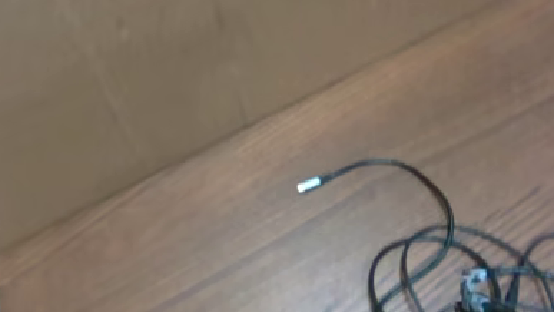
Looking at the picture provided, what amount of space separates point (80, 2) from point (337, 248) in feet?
1.206

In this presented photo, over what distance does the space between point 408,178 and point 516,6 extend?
13.43 inches

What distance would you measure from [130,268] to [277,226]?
7.13 inches

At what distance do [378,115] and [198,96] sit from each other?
0.791 feet

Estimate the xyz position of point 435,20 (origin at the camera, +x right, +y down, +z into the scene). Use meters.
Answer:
(0.224, -0.193, 0.680)

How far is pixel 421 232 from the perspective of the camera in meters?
0.535

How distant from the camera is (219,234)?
1.829 ft

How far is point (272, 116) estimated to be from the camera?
25.45 inches

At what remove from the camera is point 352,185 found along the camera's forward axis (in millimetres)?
576

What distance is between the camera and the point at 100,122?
0.506 m

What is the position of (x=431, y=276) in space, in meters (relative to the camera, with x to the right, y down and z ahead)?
(0.161, 0.127, 0.509)

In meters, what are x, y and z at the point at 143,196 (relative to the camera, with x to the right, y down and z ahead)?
(-0.174, 0.053, 0.595)

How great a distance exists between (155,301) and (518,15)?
2.089ft

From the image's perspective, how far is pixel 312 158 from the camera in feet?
1.979

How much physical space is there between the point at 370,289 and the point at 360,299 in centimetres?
1.5

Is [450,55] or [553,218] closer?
[553,218]

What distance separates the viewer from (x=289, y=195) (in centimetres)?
57.7

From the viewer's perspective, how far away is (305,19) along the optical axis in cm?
55.2

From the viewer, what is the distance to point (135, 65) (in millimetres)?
474

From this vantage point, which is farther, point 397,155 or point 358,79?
point 358,79

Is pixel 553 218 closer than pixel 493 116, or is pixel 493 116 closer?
pixel 553 218

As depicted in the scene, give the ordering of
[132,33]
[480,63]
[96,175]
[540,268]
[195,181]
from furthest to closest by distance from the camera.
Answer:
[480,63] → [195,181] → [96,175] → [540,268] → [132,33]

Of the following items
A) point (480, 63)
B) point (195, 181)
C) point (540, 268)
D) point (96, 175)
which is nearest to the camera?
point (540, 268)
